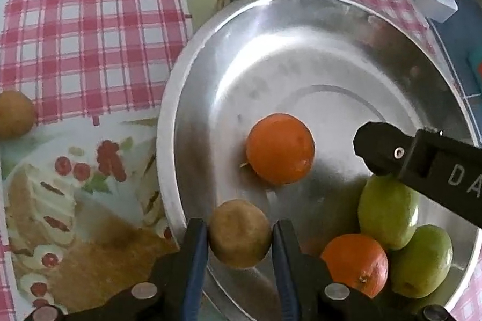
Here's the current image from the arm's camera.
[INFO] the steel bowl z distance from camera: 212mm
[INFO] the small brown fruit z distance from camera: 114mm
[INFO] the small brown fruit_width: 25mm
